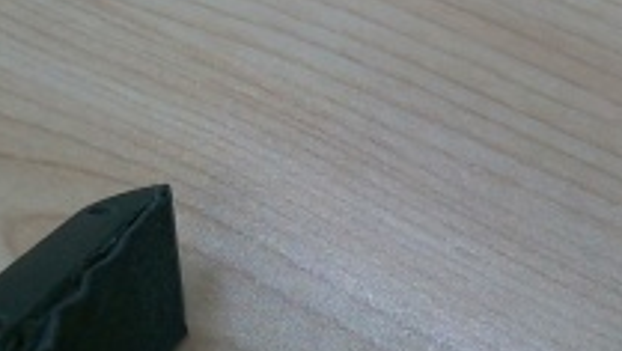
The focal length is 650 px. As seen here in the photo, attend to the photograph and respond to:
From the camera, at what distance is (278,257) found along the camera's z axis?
10.6 centimetres

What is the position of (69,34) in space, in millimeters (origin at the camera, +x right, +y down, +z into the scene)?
(-46, -27, 133)

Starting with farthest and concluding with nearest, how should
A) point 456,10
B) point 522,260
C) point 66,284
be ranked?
1. point 456,10
2. point 522,260
3. point 66,284

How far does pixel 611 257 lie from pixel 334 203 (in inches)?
1.80

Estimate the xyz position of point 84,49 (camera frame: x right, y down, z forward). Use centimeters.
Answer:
(-4.2, -2.4, 13.1)

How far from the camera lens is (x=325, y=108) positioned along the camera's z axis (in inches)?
4.62

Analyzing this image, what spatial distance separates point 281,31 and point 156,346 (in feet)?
0.219

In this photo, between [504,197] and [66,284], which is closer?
[66,284]

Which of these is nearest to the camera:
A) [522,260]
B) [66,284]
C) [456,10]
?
[66,284]

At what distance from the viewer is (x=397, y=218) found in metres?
0.106

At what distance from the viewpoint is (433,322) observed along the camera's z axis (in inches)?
3.82

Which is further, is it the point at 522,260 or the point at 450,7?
the point at 450,7

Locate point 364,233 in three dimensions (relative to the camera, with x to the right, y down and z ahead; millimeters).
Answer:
(9, 9, 105)

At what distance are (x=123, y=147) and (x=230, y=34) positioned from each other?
0.097ft

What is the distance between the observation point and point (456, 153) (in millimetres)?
110

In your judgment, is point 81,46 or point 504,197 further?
point 81,46

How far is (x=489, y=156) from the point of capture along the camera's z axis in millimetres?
108

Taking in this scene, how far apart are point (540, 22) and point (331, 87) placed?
0.042 metres

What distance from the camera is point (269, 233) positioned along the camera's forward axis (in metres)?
0.108

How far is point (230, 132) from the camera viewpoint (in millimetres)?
118

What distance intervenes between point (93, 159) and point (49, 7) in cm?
3.8

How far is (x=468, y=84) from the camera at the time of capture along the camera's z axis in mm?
116
